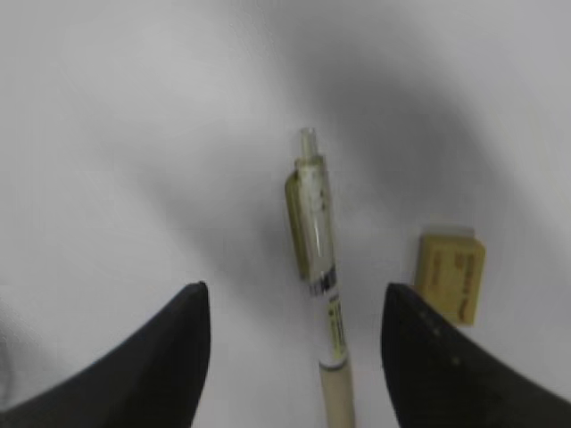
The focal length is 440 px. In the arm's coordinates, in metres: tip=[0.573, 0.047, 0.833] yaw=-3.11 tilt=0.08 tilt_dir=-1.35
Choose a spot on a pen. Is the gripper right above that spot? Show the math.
Pen: at (308, 192)
Going straight down, the gripper lands at: (295, 248)
Gap right in the picture ≈ 0.005 m
Gap up in the picture ≈ 0.024 m
Picture right, in the arm's axes = (cos(yaw), sin(yaw)) = (cos(-3.11), sin(-3.11)) = (-1.000, -0.032)
Picture up, in the arm's axes = (-sin(yaw), cos(yaw)) = (0.032, -1.000)
Move = gap right × picture right + gap up × picture up = 0.005 × (-1.000, -0.032) + 0.024 × (0.032, -1.000) = (-0.004, -0.024) m
New position = tip + move = (0.573, 0.047) + (-0.004, -0.024) = (0.569, 0.023) m
Length of the move = √((-0.004)² + (-0.024)²) = 0.024 m
Lined up (within 0.02 m)? 0.024 ≥ 0.02, so no
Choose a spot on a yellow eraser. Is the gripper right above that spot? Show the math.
Yellow eraser: at (451, 260)
Going straight down, the gripper lands at: (295, 248)
Gap right in the picture ≈ 0.060 m
Gap up in the picture ≈ -0.003 m
Picture right, in the arm's axes = (cos(yaw), sin(yaw)) = (cos(-3.11), sin(-3.11)) = (-1.000, -0.032)
Picture up, in the arm's axes = (-sin(yaw), cos(yaw)) = (0.032, -1.000)
Move = gap right × picture right + gap up × picture up = 0.060 × (-1.000, -0.032) + (-0.003) × (0.032, -1.000) = (-0.060, 0.001) m
New position = tip + move = (0.573, 0.047) + (-0.060, 0.001) = (0.513, 0.048) m
Length of the move = √((-0.060)² + 0.001²) = 0.060 m
Lined up (within 0.02 m)? 0.060 ≥ 0.02, so no
